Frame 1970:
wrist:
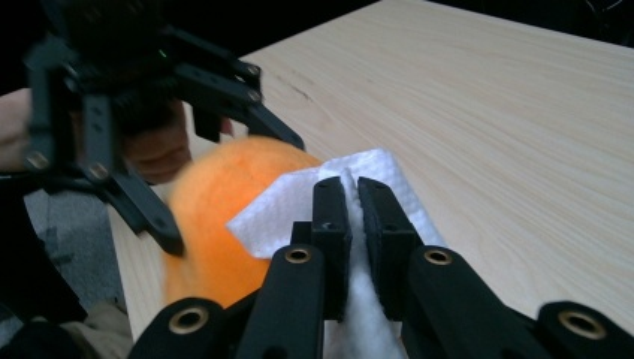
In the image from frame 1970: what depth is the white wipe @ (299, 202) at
about 11.0 cm
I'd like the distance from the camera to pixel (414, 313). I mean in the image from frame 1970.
about 6.5 cm
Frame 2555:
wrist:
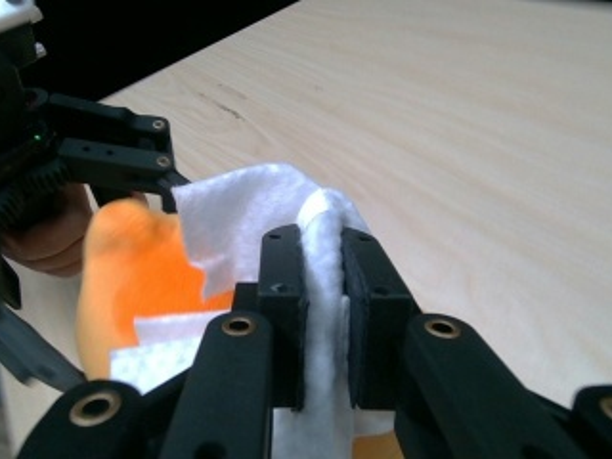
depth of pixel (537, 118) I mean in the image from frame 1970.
about 32.4 cm
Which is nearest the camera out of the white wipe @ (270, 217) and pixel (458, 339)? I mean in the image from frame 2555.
pixel (458, 339)
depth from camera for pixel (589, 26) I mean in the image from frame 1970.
about 126.4 cm
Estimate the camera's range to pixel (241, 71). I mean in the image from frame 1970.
about 18.7 cm
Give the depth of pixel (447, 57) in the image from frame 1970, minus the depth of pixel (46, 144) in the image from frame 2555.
26.9 cm
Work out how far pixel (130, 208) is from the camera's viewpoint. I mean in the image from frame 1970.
about 13.3 cm
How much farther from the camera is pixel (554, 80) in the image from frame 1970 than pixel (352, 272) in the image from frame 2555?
27.6 cm
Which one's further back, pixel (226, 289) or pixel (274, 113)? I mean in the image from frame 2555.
pixel (274, 113)
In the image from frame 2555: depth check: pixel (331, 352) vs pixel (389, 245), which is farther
pixel (389, 245)
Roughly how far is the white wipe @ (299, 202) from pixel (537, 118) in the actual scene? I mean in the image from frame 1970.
about 32.0 cm
